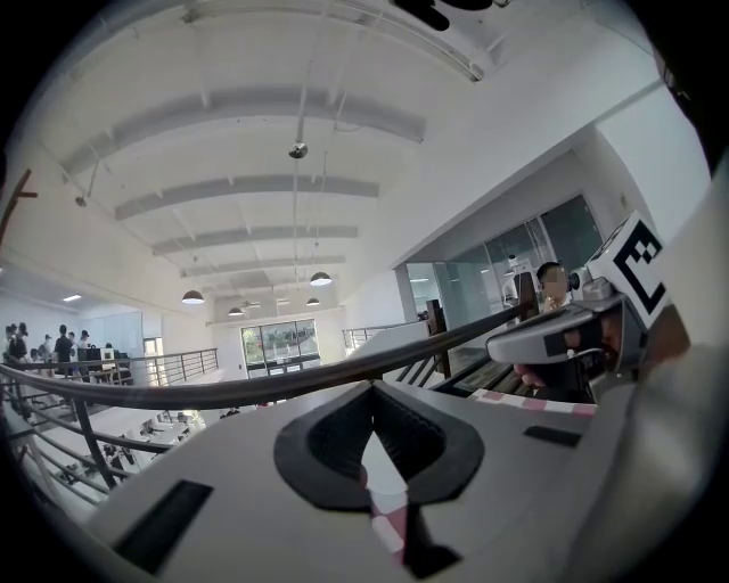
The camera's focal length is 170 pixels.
Q1. distance camera pixel (424, 349)
A1. 65 centimeters

Q2. Pixel (209, 301) is how far from the camera?
A2. 495 centimeters

Q3. camera to pixel (443, 271) distance pls
A3. 437 centimeters

Q4. In this image, which is closer: pixel (370, 300) or pixel (304, 270)?
A4. pixel (370, 300)

Q5. How far back from the lens is pixel (227, 256)?
A5. 411 centimeters

Q6. Can you estimate how far pixel (370, 300) is from pixel (424, 349)?
A6. 429 centimeters

Q7. How far into the scene is pixel (277, 205), counting from the camera?
A7. 315 centimeters

Q8. Q: distance between pixel (277, 205) and pixel (304, 270)?
A8. 277 centimeters

